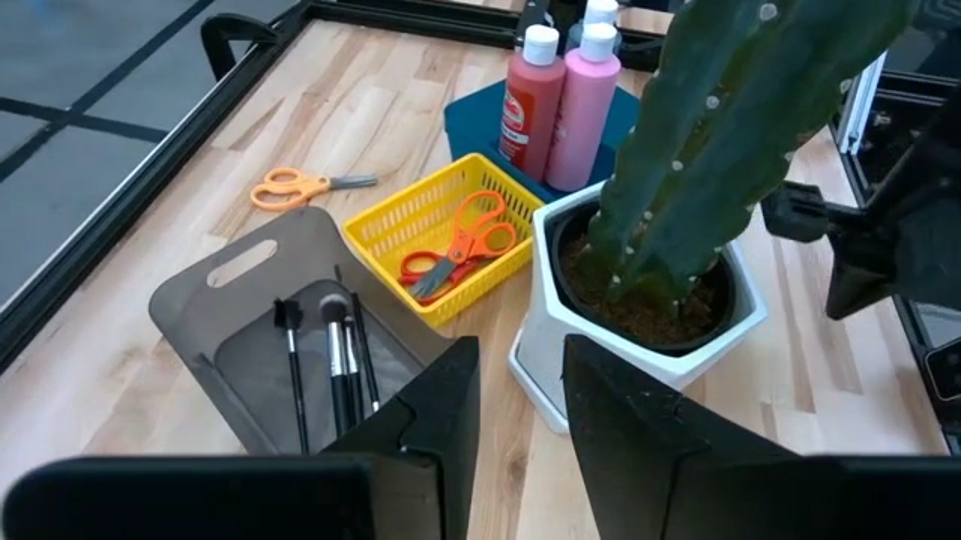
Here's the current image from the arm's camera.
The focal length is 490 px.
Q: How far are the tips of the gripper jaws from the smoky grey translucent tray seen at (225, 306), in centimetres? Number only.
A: 33.8
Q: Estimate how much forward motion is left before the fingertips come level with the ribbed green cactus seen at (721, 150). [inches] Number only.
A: 3.8
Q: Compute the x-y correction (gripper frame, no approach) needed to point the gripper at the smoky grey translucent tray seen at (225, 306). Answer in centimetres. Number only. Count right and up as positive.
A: [-21.1, -9.6]
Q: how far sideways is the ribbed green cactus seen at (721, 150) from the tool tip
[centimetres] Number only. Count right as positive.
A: 8.1
